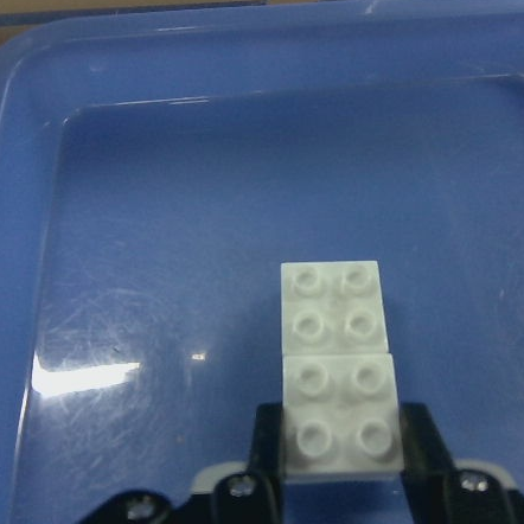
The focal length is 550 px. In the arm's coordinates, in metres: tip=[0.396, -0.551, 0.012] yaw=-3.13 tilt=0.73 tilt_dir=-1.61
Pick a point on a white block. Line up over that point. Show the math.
White block: pixel (331, 301)
Spot straight below the gripper: (341, 437)
Gap right in the image ~ -0.003 m
Gap up in the image ~ 0.039 m
Image right, in the arm's axes = (cos(yaw), sin(yaw)) = (cos(-3.13), sin(-3.13)) = (-1.000, -0.012)
Image up, in the arm's axes = (-sin(yaw), cos(yaw)) = (0.012, -1.000)
Move = gap right * image right + gap up * image up = -0.003 * (-1.000, -0.012) + 0.039 * (0.012, -1.000) = (0.003, -0.039) m
Target = tip + move = (0.396, -0.551) + (0.003, -0.039) = (0.399, -0.590) m
Distance to move = sqrt(0.003**2 + (-0.039)**2) = 0.039 m
Lined up to begin with (within 0.02 m)? 0.039 >= 0.02, so no
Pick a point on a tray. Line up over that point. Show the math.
Tray: pixel (479, 144)
Spot straight below the gripper: (341, 437)
Gap right in the image ~ 0.067 m
Gap up in the image ~ 0.125 m
Image right, in the arm's axes = (cos(yaw), sin(yaw)) = (cos(-3.13), sin(-3.13)) = (-1.000, -0.012)
Image up, in the arm's axes = (-sin(yaw), cos(yaw)) = (0.012, -1.000)
Move = gap right * image right + gap up * image up = 0.067 * (-1.000, -0.012) + 0.125 * (0.012, -1.000) = (-0.066, -0.126) m
Target = tip + move = (0.396, -0.551) + (-0.066, -0.126) = (0.330, -0.677) m
Distance to move = sqrt((-0.066)**2 + (-0.126)**2) = 0.142 m
Lined up to begin with (within 0.02 m)? 0.142 >= 0.02, so no
